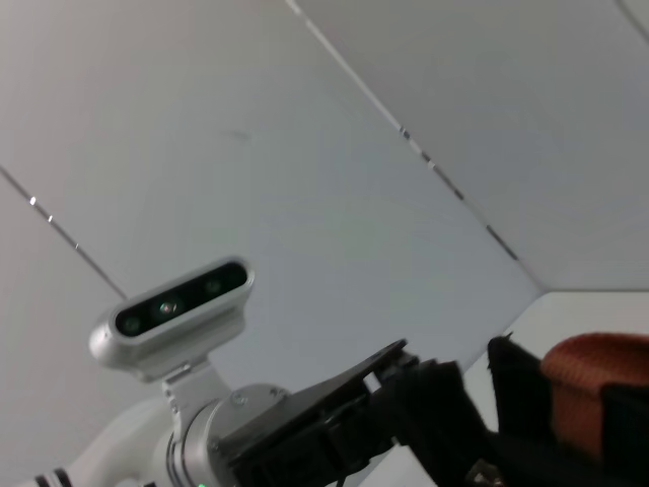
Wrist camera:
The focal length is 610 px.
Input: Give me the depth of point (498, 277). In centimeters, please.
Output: 83.1 cm
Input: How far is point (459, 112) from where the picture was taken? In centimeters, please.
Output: 68.2 cm
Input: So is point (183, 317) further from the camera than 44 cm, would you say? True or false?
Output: False
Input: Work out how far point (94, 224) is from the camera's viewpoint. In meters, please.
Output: 0.725 m
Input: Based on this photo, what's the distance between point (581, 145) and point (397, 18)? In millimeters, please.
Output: 231 mm
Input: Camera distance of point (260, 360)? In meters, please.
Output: 0.757 m
